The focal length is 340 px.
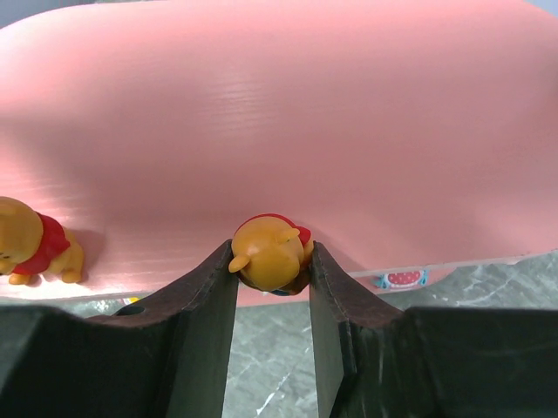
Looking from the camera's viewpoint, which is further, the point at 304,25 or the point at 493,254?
the point at 304,25

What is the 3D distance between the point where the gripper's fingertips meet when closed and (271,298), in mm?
178

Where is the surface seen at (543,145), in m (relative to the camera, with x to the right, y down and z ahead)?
(0.139, -0.033, 0.183)

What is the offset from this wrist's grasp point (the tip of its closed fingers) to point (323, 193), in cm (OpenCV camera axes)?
(2.4, -2.5, 2.2)

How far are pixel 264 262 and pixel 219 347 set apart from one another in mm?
30

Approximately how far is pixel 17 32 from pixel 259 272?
0.215m

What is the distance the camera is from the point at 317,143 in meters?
0.180

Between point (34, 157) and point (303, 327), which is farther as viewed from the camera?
point (303, 327)

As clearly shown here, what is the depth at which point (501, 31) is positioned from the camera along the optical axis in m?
0.209

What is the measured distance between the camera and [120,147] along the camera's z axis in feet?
0.580

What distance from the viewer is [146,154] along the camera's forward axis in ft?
0.577

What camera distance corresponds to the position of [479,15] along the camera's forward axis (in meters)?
0.214

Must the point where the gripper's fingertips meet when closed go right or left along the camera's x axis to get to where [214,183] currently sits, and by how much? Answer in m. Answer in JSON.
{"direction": "left", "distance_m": 0.030}

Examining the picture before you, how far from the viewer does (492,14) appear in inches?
8.44

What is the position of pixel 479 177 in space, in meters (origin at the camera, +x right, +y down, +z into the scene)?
(0.100, -0.015, 0.176)

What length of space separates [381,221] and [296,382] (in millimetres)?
219

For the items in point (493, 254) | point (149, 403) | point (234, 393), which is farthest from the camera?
point (234, 393)

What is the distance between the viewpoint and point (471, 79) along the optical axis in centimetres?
19.7

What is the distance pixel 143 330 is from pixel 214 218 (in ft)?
0.378

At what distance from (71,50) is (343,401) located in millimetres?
229

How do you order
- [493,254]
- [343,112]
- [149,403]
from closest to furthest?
[149,403] < [493,254] < [343,112]

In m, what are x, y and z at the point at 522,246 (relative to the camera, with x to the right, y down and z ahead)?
(0.114, 0.019, 0.164)

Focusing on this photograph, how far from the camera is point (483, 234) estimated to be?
0.166 meters

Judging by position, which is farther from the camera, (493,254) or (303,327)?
(303,327)

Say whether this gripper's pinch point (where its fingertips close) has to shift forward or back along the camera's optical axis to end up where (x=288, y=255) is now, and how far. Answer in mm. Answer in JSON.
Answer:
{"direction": "back", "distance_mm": 37}

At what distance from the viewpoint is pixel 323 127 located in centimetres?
18.4

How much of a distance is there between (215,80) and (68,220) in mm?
106
